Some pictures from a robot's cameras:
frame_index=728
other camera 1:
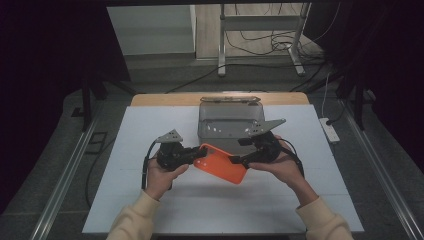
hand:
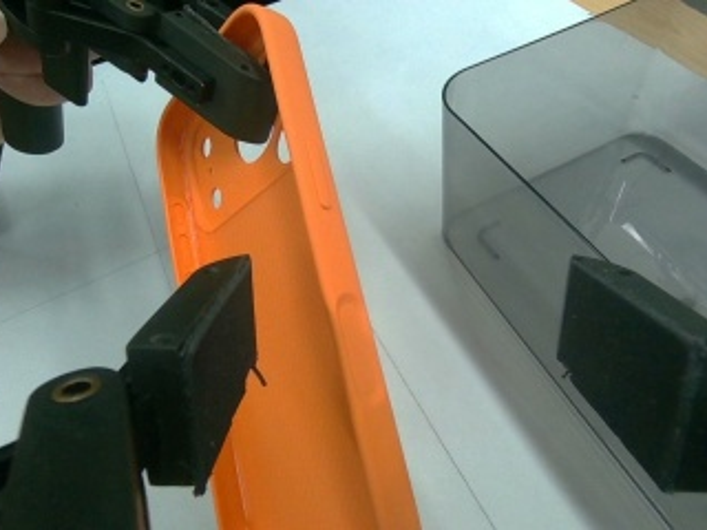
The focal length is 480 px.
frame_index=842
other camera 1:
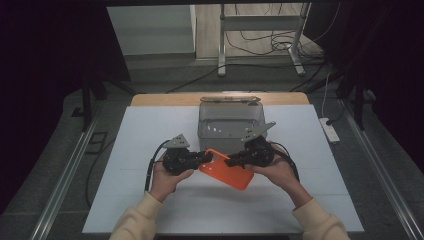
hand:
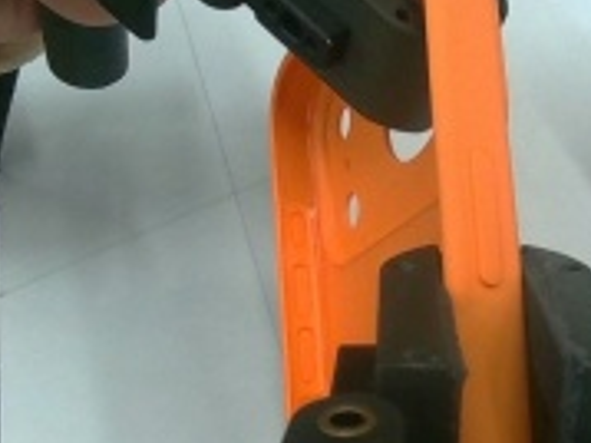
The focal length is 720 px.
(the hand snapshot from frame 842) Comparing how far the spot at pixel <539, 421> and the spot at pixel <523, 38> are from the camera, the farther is the spot at pixel <523, 38>.
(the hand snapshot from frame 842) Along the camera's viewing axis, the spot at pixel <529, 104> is 28.4 cm out.
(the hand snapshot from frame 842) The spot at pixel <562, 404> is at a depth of 7.4 cm.
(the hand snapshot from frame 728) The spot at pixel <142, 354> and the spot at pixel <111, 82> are 43.8 cm apart.
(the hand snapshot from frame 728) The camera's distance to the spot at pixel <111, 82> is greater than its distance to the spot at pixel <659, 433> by 35.0 cm.
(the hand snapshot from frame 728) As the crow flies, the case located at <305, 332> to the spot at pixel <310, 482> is 4.8 cm.
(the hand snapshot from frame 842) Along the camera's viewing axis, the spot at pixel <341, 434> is 6.9 cm out.
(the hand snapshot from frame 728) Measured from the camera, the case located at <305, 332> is 15.4 cm away.
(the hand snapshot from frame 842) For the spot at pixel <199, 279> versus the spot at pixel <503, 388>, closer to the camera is the spot at pixel <503, 388>.
